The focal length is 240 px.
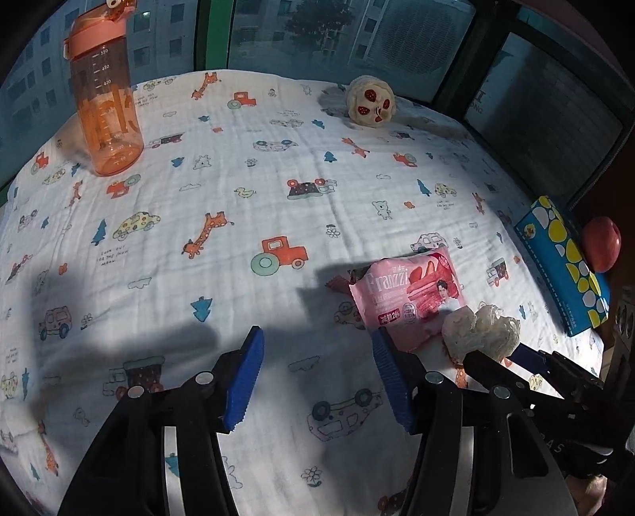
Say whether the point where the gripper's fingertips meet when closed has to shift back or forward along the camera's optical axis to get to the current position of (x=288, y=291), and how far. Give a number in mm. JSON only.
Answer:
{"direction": "forward", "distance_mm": 45}

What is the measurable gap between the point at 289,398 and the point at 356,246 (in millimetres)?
134

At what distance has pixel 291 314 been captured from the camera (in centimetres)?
16.7

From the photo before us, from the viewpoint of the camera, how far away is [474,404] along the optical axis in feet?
0.21

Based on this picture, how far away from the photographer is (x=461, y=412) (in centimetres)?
5.7

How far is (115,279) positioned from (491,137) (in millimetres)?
1051

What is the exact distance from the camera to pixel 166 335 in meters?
0.14

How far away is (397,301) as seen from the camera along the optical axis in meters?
0.16

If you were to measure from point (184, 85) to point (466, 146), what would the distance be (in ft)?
1.91

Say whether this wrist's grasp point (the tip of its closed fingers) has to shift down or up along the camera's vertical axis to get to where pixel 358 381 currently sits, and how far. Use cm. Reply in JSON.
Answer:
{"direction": "down", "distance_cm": 4.0}

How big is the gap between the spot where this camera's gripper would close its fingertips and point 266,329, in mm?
44

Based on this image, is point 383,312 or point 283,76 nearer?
point 383,312

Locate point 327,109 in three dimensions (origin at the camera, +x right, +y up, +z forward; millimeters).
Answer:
(17, 272, 349)

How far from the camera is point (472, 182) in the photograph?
342 mm

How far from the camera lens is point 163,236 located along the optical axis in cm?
17.5

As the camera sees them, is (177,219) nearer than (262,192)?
Yes

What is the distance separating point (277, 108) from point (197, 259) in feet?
0.93

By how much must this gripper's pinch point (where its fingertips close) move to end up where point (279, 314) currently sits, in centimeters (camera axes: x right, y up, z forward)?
(-2.5, 0.4, 3.5)

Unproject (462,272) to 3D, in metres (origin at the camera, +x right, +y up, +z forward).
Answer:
(0.151, -0.002, 0.224)

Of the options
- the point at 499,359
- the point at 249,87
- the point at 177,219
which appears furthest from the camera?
the point at 249,87

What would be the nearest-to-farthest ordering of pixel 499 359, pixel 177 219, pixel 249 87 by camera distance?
pixel 499 359 < pixel 177 219 < pixel 249 87

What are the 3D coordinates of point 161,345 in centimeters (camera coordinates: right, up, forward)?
(-10.4, -5.1, 13.5)

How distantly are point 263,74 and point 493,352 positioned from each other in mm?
448

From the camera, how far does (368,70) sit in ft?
1.25

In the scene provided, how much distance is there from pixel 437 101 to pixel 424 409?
0.74m

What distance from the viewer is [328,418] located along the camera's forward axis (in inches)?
5.34

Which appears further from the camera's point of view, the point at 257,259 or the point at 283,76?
the point at 283,76
